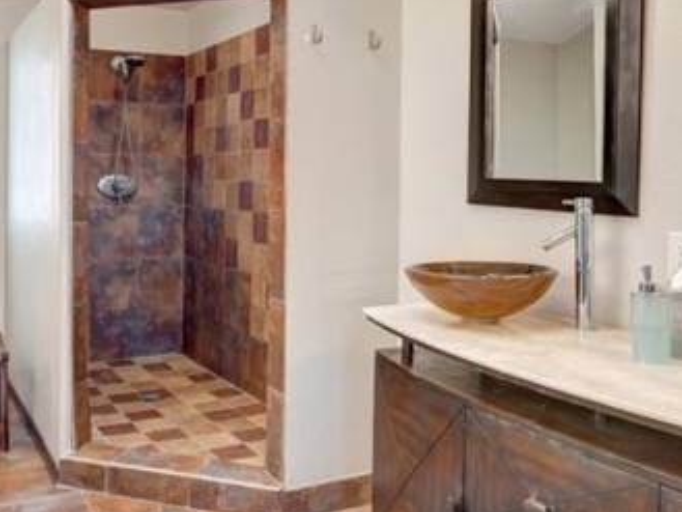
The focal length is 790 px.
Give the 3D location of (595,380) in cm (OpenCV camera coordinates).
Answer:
(51, 25, 168)

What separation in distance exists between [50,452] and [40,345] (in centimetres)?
51

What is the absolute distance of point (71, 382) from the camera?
10.6 ft

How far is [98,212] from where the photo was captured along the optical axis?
5.04 metres

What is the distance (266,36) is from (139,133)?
1.39m

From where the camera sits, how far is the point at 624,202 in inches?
88.2

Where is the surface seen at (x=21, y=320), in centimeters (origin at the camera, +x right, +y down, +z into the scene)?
(-174, 35, 414)

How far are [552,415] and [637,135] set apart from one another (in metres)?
0.84

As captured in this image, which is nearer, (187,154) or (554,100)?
(554,100)

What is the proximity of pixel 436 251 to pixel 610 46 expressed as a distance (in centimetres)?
100

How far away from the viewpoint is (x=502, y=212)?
106 inches

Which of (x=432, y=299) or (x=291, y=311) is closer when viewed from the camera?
(x=432, y=299)

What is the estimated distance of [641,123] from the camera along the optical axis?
220 centimetres

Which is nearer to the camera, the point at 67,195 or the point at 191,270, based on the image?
the point at 67,195

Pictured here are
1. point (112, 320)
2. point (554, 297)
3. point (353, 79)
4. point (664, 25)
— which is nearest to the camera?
point (664, 25)

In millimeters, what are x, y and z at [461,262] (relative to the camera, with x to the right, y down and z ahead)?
(394, 19, 2723)

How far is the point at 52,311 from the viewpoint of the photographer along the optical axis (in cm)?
332

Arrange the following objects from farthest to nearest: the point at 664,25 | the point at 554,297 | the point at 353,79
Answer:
the point at 353,79
the point at 554,297
the point at 664,25

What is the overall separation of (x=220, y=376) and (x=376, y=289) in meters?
1.97

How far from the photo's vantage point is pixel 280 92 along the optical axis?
292 cm

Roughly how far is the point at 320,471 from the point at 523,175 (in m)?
1.38

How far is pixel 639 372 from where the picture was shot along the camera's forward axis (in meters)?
1.75

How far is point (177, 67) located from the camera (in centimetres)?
521
